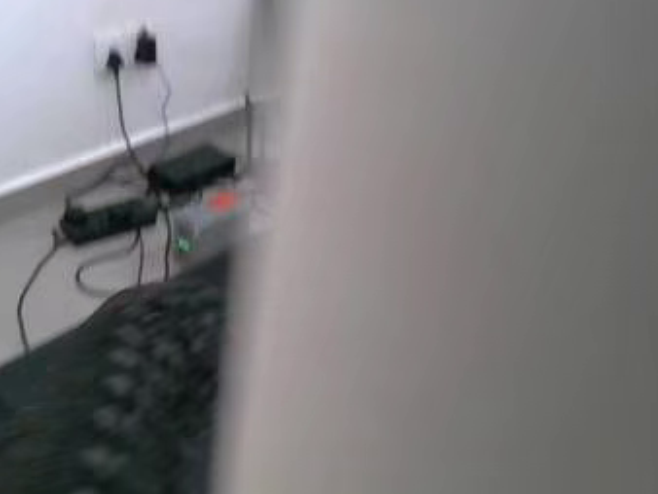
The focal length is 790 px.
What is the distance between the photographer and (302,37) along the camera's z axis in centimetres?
5.3

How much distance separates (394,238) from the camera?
2.11 inches

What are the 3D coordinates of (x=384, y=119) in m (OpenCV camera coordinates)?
(0.004, -0.008, 0.052)

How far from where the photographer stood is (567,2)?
1.87 inches

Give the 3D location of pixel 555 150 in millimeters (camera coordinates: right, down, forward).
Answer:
(14, -6, 49)

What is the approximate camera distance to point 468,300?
0.053 m

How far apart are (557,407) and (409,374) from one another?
0.41 inches

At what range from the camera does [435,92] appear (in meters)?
0.051

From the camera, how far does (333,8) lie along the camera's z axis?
52mm

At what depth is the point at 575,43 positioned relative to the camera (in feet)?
0.157

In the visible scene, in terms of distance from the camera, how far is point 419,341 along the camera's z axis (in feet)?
0.180

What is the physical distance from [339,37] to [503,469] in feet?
0.106

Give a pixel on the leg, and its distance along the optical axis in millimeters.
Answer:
(594, 284), 51 millimeters

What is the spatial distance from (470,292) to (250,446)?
0.023m
